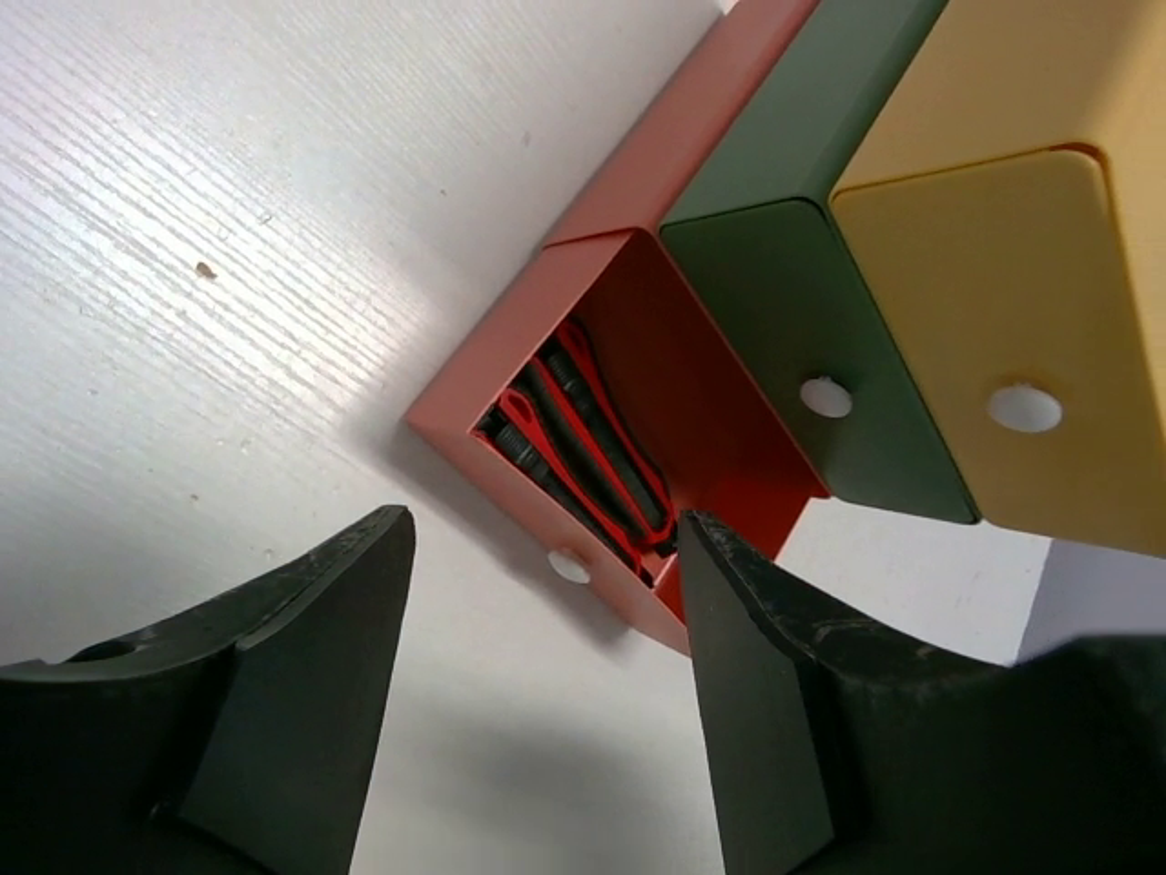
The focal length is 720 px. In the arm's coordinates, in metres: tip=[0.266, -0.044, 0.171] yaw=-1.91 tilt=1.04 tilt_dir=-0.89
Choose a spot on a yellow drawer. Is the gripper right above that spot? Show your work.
Yellow drawer: at (1002, 192)
Spot straight below the gripper: (280, 469)
Error right in the picture ≈ 0.111 m
Error up in the picture ≈ 0.078 m
Picture right, in the arm's axes = (cos(yaw), sin(yaw)) = (cos(-1.91), sin(-1.91)) = (-0.333, -0.943)
Picture up, in the arm's axes = (-sin(yaw), cos(yaw)) = (0.943, -0.333)
Move = error right × picture right + error up × picture up = 0.111 × (-0.333, -0.943) + 0.078 × (0.943, -0.333) = (0.037, -0.131) m
Goal = tip + move = (0.266, -0.044) + (0.037, -0.131) = (0.303, -0.175) m
Distance to move = √(0.037² + (-0.131)²) = 0.136 m
Lined up (within 0.02 m)? 0.136 ≥ 0.02, so no
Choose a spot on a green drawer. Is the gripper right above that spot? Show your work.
Green drawer: at (751, 236)
Spot straight below the gripper: (280, 469)
Error right in the picture ≈ 0.117 m
Error up in the picture ≈ 0.082 m
Picture right, in the arm's axes = (cos(yaw), sin(yaw)) = (cos(-1.91), sin(-1.91)) = (-0.333, -0.943)
Picture up, in the arm's axes = (-sin(yaw), cos(yaw)) = (0.943, -0.333)
Move = error right × picture right + error up × picture up = 0.117 × (-0.333, -0.943) + 0.082 × (0.943, -0.333) = (0.038, -0.138) m
Goal = tip + move = (0.266, -0.044) + (0.038, -0.138) = (0.304, -0.182) m
Distance to move = √(0.038² + (-0.138)²) = 0.143 m
Lined up (within 0.02 m)? 0.143 ≥ 0.02, so no
